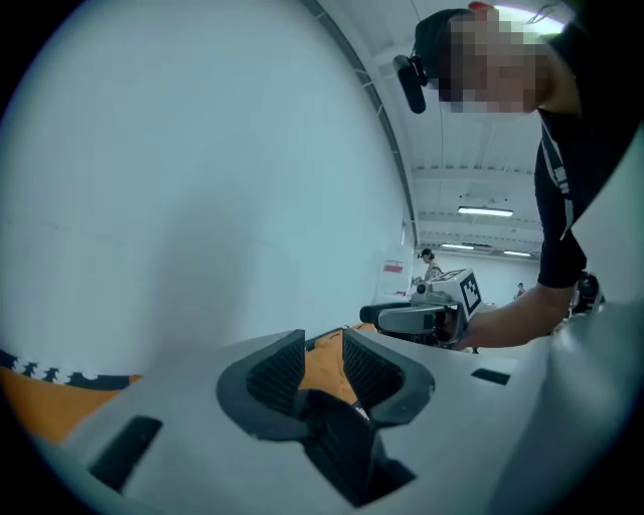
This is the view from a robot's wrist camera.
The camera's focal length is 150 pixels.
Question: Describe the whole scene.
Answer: A wide fisheye view shows a black two-fingered gripper in front of a large white wall. On the right, a person in dark clothing leans in, with a hand-held device that has a black-and-white marker on it. Behind them is a big white room with ceiling lights and other people in the distance.

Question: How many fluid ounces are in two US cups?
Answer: 16 fluid ounces

Question: Is point (231, 140) nearer to the camera than point (409, 266), or the other way round?
Answer: point (231, 140)

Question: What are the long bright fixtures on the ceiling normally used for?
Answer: Lighting the room

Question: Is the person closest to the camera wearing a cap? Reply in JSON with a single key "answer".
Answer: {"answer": "yes"}

Question: How far is point (210, 305) from me, looking through this camera? (in cm)
Answer: approximately 31.6 centimetres

